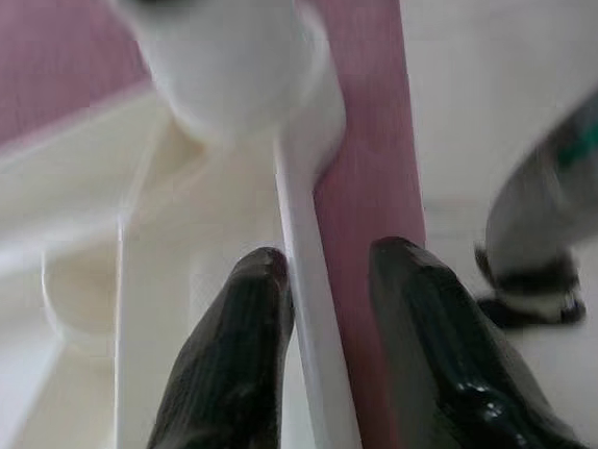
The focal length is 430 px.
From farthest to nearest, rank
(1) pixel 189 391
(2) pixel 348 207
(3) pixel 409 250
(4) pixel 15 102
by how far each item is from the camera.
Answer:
(4) pixel 15 102
(2) pixel 348 207
(3) pixel 409 250
(1) pixel 189 391

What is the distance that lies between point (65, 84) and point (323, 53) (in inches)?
7.64

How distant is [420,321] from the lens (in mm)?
66

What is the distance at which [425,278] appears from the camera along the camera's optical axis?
0.241 ft

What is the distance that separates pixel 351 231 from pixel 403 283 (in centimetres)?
7.0

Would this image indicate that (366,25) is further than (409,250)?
Yes

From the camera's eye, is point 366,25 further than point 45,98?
No

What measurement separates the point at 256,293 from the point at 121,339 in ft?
0.236

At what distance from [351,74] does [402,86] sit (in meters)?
0.020

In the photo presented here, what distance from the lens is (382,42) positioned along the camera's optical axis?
6.71 inches

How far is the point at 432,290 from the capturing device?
70 mm

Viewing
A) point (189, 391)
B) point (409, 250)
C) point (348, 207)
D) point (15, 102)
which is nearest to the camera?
point (189, 391)

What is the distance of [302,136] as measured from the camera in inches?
5.29

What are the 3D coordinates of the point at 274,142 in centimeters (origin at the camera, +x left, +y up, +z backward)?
(0.7, 2.5, -12.7)

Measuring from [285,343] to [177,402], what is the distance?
22 millimetres

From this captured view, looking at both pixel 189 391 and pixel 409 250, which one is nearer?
pixel 189 391

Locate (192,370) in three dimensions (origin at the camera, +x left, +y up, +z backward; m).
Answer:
(0.016, -0.022, -0.063)

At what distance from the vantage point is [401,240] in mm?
93

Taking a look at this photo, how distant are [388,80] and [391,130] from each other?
0.024m

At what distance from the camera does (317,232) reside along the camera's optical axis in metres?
0.125

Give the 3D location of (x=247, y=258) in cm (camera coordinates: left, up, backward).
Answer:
(1.1, -0.7, -9.2)

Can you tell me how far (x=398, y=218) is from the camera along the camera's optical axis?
14.1 centimetres

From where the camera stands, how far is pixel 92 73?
25.4 cm
